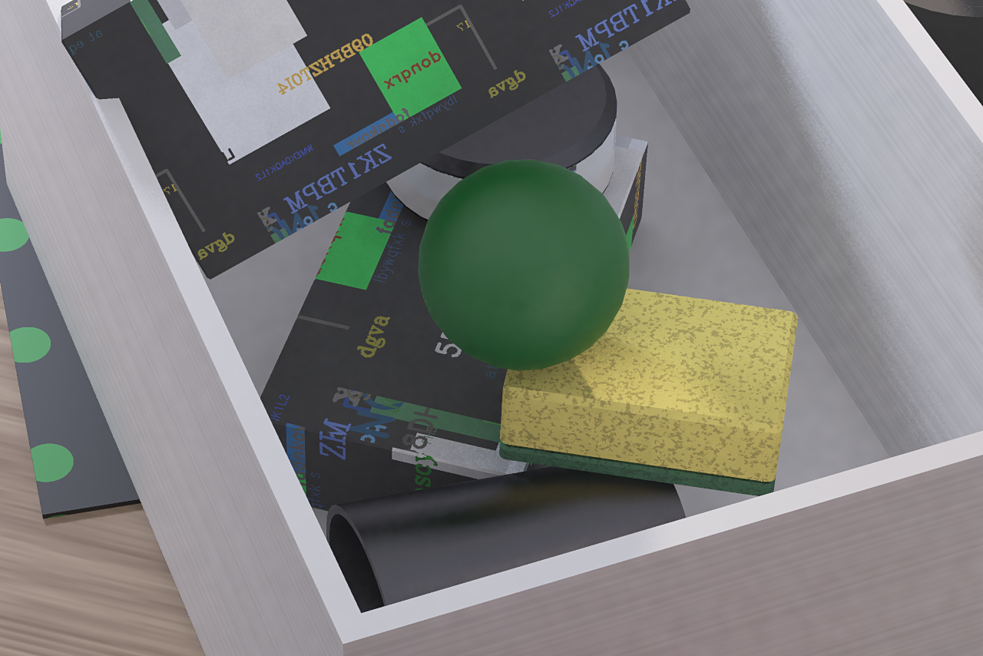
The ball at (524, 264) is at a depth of 94.8 centimeters.
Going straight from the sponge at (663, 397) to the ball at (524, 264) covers 7.3 centimeters.
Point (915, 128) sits 100.4 centimeters from the camera.
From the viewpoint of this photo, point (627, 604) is 85.5 centimeters away.
